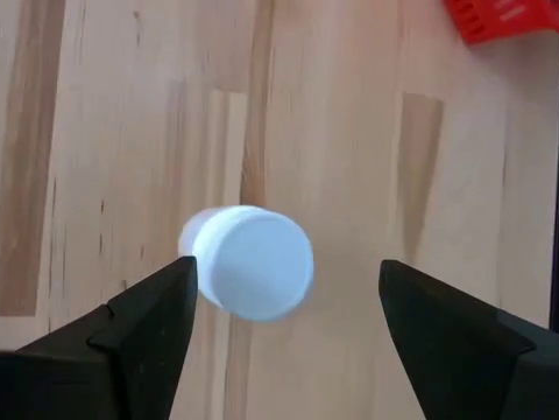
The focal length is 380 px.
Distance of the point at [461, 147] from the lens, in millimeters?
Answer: 244 mm
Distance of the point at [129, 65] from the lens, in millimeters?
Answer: 173 mm
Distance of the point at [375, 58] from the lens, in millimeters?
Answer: 222 mm
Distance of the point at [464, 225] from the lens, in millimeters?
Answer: 244 mm
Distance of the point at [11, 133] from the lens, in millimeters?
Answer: 155 mm
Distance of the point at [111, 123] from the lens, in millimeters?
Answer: 170 mm
